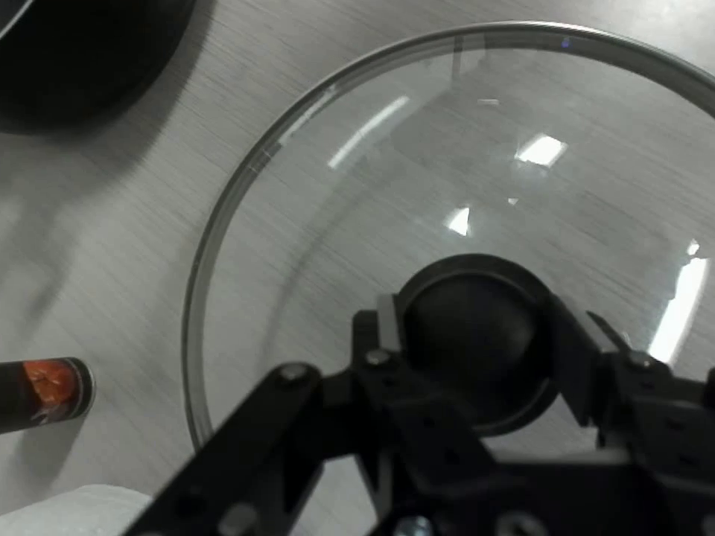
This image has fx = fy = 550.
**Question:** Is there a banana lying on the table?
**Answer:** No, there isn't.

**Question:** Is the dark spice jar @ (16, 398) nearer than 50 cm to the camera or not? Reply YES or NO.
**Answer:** YES

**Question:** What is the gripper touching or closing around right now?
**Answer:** The round black knob

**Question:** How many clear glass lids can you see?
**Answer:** There is one clear glass lid.

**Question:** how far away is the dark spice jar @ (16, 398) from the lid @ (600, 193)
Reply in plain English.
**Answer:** About 33.5 cm.

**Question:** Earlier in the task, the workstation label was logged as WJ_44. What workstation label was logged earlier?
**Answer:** WJ_44

